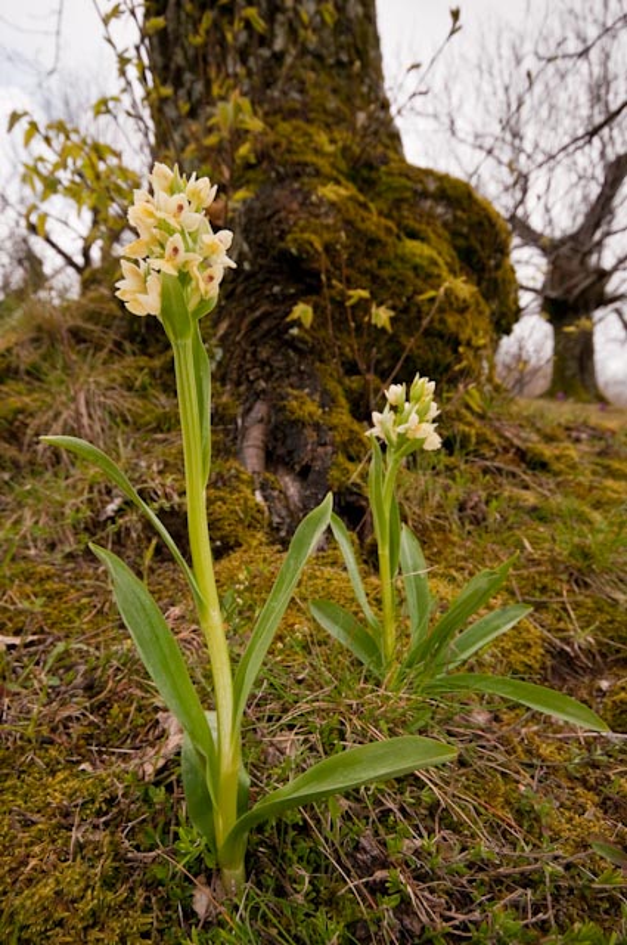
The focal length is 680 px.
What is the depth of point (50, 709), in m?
0.27
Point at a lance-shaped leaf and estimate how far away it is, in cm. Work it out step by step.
Position in the image: (158, 651)
Opposite edges: (96, 545), (211, 787)
Span in the image = sqrt((211 - 96)^2 + (787 - 545)^2) = 268 px
True span: about 8.4 cm
Distance = focal length * true span / span in the image = 680 * 8.4 / 268 = 21.3 cm
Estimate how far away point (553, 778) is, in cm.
25.7
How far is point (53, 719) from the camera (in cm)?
26.3
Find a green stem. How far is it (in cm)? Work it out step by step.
Position in the image: (207, 600)
Opposite edges: (180, 338), (238, 888)
Span in the image = sqrt((238 - 180)^2 + (888 - 338)^2) = 553 px
True span: about 17.2 cm
Distance = focal length * true span / span in the image = 680 * 17.2 / 553 = 21.2 cm
